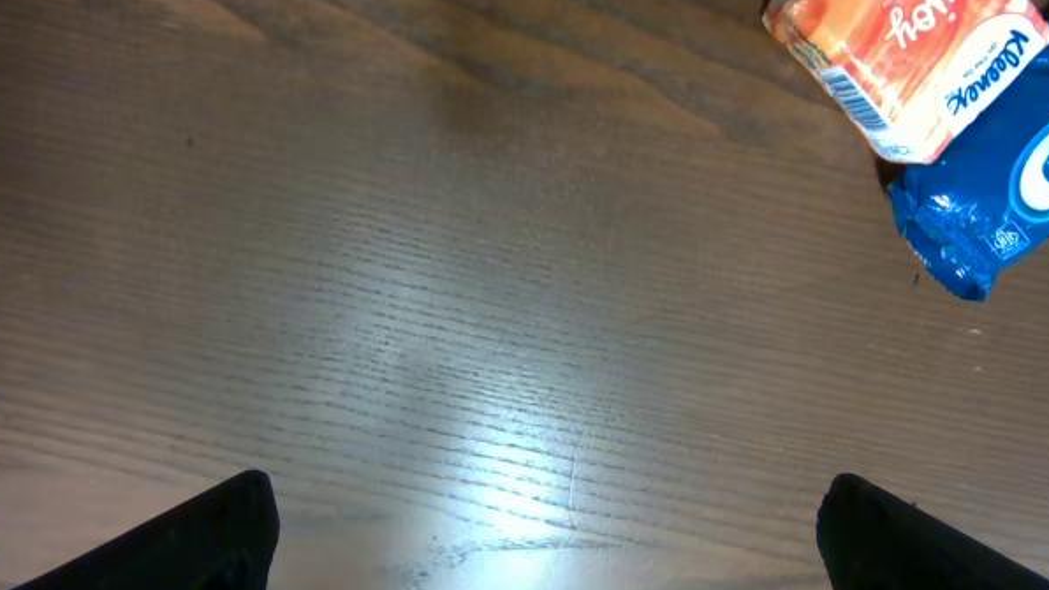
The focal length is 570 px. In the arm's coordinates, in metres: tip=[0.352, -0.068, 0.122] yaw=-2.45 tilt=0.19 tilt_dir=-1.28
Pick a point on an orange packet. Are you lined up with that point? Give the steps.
Orange packet: at (914, 51)
Spot straight below the gripper: (516, 292)
Gap right in the image ~ 0.123 m
Gap up in the image ~ 0.087 m
Image right, in the arm's axes = (cos(yaw), sin(yaw)) = (cos(-2.45), sin(-2.45)) = (-0.770, -0.638)
Image up, in the arm's axes = (-sin(yaw), cos(yaw)) = (0.638, -0.770)
Move = gap right * image right + gap up * image up = 0.123 * (-0.770, -0.638) + 0.087 * (0.638, -0.770) = (-0.039, -0.145) m
New position = tip + move = (0.352, -0.068) + (-0.039, -0.145) = (0.313, -0.213) m
Length of the move = sqrt((-0.039)**2 + (-0.145)**2) = 0.150 m
Lined up (within 0.02 m)? 0.150 >= 0.02, so no
